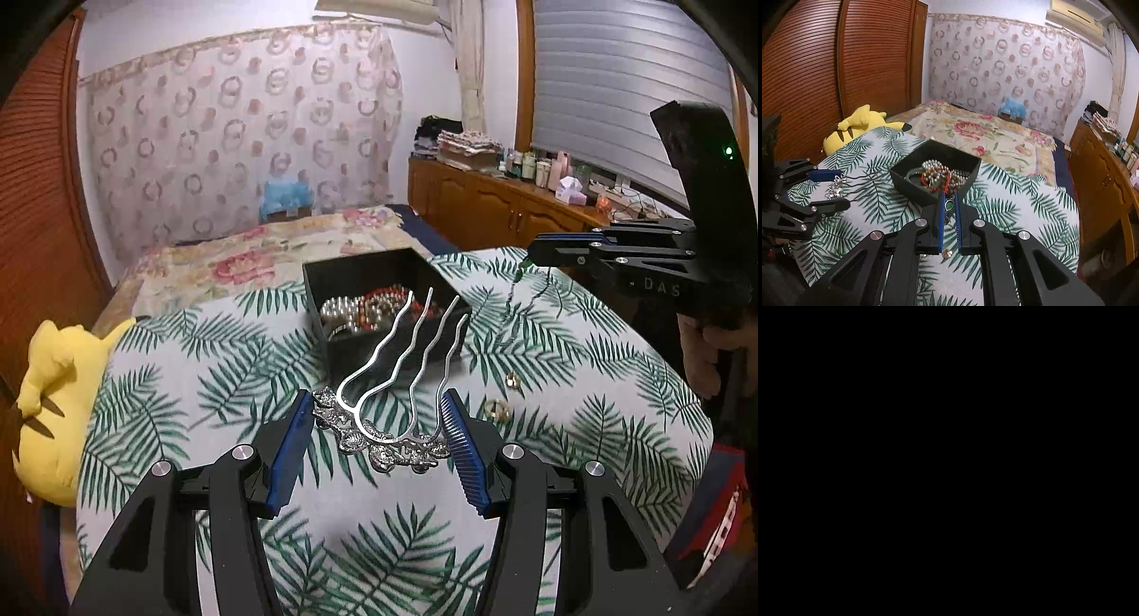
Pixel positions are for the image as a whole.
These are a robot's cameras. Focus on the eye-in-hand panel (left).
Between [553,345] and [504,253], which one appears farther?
[504,253]

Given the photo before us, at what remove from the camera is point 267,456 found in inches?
2.98

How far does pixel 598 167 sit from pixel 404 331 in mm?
1775

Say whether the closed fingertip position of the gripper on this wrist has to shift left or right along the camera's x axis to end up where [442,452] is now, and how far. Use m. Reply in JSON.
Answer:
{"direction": "right", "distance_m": 0.028}

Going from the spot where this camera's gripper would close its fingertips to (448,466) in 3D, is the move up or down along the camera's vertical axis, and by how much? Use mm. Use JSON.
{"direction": "down", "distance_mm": 68}

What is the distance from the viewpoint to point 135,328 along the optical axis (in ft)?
0.96

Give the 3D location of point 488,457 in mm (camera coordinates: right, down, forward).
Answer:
(33, 40, 76)

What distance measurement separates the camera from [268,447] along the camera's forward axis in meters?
0.08

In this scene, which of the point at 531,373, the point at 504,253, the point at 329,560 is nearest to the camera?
the point at 329,560

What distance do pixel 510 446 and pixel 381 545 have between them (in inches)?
5.08

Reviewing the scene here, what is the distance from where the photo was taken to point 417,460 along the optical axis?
0.369ft

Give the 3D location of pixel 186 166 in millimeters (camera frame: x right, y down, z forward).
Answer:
(-1267, -1036, 1411)

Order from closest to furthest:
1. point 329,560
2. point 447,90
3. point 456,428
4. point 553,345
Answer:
point 456,428
point 329,560
point 553,345
point 447,90

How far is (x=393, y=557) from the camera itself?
0.14m

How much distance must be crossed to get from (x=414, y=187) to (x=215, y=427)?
2.30m

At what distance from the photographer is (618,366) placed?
10.05 inches

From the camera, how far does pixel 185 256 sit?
1.09 m

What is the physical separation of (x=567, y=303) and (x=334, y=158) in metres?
1.96

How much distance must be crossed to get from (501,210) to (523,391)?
1451 millimetres

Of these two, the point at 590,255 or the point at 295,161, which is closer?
the point at 590,255

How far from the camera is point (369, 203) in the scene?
2.10 metres

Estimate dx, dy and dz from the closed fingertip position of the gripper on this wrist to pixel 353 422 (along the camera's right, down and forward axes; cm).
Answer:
(-1.0, 0.7, -1.3)

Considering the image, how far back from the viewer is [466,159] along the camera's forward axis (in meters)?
1.54

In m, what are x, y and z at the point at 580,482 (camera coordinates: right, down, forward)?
(0.056, 0.044, 0.057)

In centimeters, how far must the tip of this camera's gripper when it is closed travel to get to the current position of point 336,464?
9.3

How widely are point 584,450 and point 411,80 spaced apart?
243.1cm

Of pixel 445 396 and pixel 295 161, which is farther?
pixel 295 161
